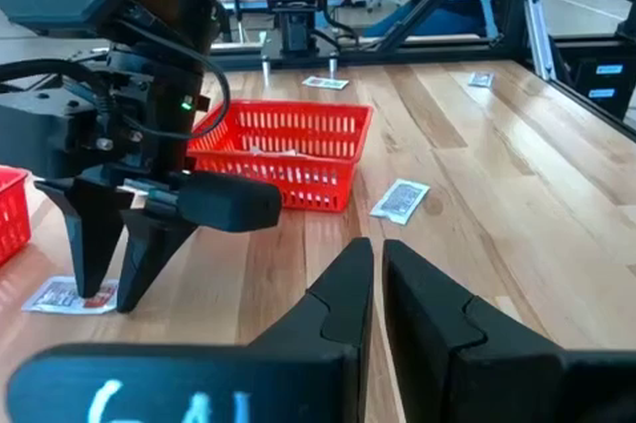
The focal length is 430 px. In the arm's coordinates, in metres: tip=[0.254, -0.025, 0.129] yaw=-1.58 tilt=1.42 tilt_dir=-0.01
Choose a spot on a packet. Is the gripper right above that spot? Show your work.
Packet: at (65, 297)
Spot straight below the gripper: below the picture
Error right in the picture ≈ -0.201 m
Error up in the picture ≈ 0.131 m
Picture right, in the arm's axes = (cos(yaw), sin(yaw)) = (cos(-1.58), sin(-1.58)) = (-0.009, -1.000)
Picture up, in the arm's axes = (-sin(yaw), cos(yaw)) = (1.000, -0.009)
Move = error right · picture right + error up · picture up = -0.201 · (-0.009, -1.000) + 0.131 · (1.000, -0.009) = (0.133, 0.200) m
New position = tip + move = (0.254, -0.025) + (0.133, 0.200) = (0.387, 0.175) m
Length of the move = √(0.133² + 0.200²) = 0.240 m
Lined up (within 0.02 m)? 0.240 ≥ 0.02, so no
